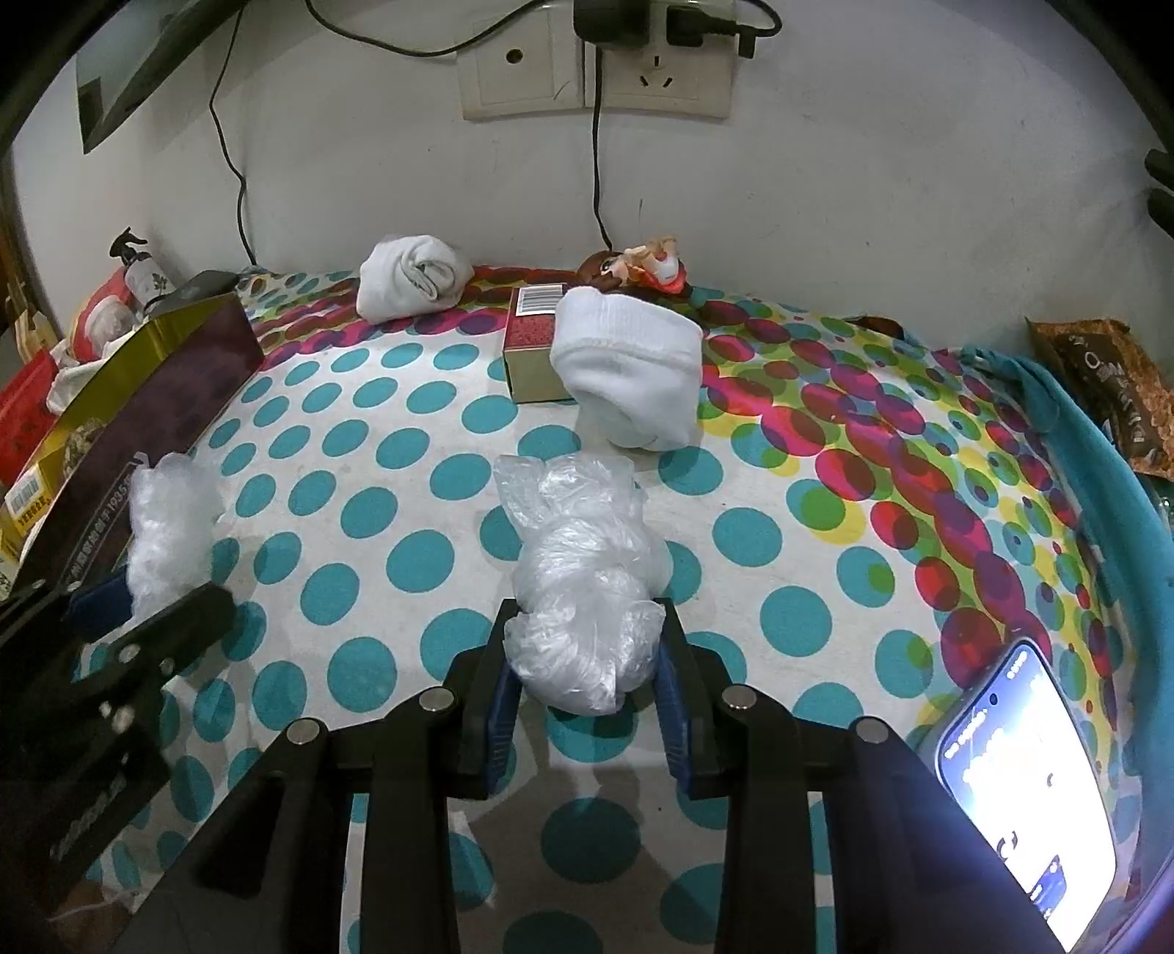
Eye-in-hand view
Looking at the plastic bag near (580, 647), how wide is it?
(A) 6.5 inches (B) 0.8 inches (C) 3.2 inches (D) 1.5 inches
(D)
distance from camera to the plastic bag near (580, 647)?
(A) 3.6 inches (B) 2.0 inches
(A)
